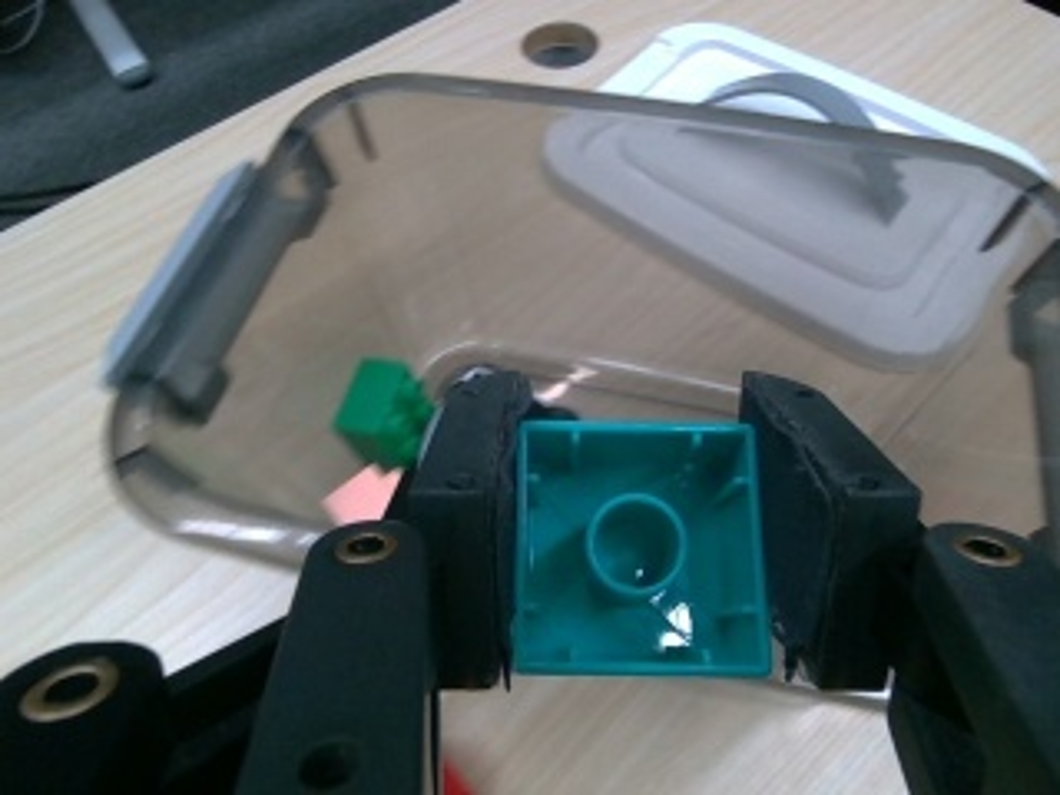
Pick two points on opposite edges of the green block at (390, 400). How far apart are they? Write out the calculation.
Physical size ≈ 3.7 cm
Opposite edges: (368, 458), (405, 365)
Apparent size = √((405 - 368)² + (458 - 365)²) = 100 px
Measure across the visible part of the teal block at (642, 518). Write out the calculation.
Physical size ≈ 3.0 cm
Opposite edges: (642, 425), (642, 674)
Apparent size = 674 - 425 = 249 px
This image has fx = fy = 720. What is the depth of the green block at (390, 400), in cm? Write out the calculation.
Distance from the camera = focal length · physical size / apparent size = 720 · 3.7 / 100 = 26.6 cm
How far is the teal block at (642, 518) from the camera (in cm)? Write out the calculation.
Distance from the camera = focal length · physical size / apparent size = 720 · 3.0 / 249 = 8.7 cm
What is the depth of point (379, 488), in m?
0.23
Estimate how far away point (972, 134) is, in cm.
38.9
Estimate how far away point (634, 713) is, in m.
0.26
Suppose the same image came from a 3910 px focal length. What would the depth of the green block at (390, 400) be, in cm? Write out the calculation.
Distance from the camera = focal length · physical size / apparent size = 3910 · 3.7 / 100 = 144.7 cm
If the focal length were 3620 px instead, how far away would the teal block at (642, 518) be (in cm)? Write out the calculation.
Distance from the camera = focal length · physical size / apparent size = 3620 · 3.0 / 249 = 43.6 cm
